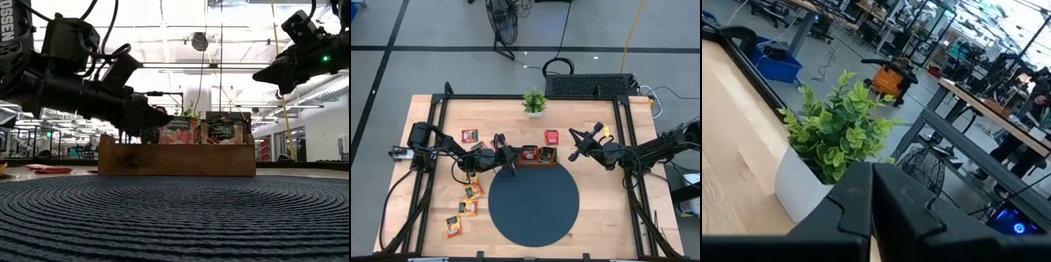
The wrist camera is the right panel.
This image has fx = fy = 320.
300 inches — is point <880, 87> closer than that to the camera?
yep
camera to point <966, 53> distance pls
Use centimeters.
around 448 centimeters
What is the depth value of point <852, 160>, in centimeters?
around 31 centimeters
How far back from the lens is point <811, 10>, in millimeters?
around 2557 millimeters
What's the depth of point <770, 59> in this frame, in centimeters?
around 249 centimeters
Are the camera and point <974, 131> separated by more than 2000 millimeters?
yep
